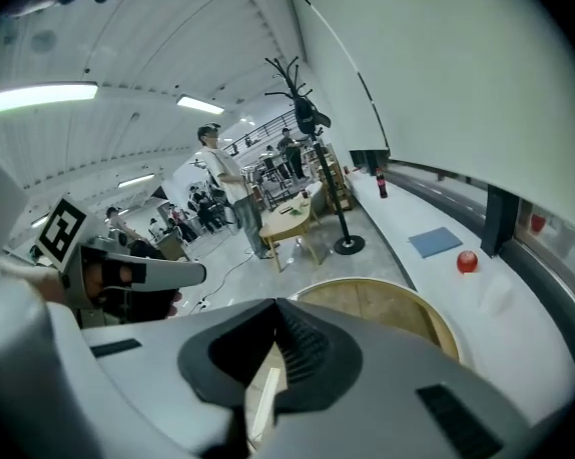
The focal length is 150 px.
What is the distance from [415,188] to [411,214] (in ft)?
1.044

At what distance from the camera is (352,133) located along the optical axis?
5.433ft

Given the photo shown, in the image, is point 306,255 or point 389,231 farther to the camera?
point 306,255

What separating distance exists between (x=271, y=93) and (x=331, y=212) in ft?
5.853

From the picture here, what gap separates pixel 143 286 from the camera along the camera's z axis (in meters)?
0.108

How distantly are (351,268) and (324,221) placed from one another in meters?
1.066

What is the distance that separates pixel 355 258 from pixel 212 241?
136.30 inches

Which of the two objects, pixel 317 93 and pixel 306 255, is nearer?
pixel 306 255

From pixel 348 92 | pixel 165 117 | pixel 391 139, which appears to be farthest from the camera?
pixel 165 117

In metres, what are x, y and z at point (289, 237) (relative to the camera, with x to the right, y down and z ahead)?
(0.013, 0.071, 1.333)

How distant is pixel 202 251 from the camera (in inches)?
127.85

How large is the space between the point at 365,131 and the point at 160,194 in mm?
5474

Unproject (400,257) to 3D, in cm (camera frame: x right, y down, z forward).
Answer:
(73.3, 18.5, 85.7)

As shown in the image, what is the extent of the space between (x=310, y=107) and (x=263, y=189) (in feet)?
7.991

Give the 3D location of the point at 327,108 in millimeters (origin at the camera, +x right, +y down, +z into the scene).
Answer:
(714, -2108, 2177)

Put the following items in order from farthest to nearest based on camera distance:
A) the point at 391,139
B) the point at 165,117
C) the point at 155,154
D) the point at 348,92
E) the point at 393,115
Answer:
the point at 155,154 > the point at 165,117 > the point at 348,92 > the point at 391,139 > the point at 393,115

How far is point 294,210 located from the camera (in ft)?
4.816

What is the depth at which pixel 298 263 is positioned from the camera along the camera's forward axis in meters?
1.543

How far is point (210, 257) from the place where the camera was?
2693 millimetres

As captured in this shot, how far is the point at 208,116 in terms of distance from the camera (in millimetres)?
2842

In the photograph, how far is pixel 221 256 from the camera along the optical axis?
8.323 ft

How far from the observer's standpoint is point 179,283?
0.435ft

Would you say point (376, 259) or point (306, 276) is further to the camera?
point (306, 276)
